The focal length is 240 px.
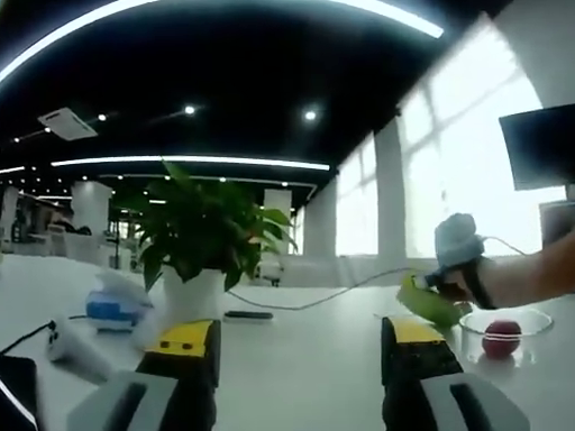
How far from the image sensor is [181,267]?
0.377m

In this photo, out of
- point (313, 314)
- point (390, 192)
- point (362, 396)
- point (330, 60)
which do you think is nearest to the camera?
point (362, 396)

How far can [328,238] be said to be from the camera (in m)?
4.957

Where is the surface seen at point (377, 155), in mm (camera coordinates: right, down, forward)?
(1245, -844, 3058)

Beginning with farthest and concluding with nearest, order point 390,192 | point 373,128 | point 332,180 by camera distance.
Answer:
1. point 332,180
2. point 373,128
3. point 390,192

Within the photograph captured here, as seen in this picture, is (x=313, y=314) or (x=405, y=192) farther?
(x=405, y=192)

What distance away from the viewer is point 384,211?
2790 mm

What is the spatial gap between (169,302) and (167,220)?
182mm

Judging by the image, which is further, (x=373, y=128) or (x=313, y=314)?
(x=373, y=128)

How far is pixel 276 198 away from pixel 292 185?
0.501 meters

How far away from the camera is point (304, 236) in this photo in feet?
22.977

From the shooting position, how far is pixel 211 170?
494.3 centimetres

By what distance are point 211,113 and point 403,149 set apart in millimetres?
2712

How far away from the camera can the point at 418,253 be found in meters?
2.049

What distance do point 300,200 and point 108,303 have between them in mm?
6042

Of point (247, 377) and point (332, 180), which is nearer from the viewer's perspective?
point (247, 377)

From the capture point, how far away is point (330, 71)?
2.412m

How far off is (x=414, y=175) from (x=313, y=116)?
1.752 metres

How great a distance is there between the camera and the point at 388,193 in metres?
2.748

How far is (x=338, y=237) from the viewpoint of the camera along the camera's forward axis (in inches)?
176.45

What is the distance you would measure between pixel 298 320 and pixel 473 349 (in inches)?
16.20

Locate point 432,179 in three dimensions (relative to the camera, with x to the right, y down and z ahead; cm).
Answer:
(136.1, -35.5, 191.6)

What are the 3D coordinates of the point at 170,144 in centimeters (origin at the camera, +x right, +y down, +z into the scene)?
(-217.3, -131.9, 386.8)
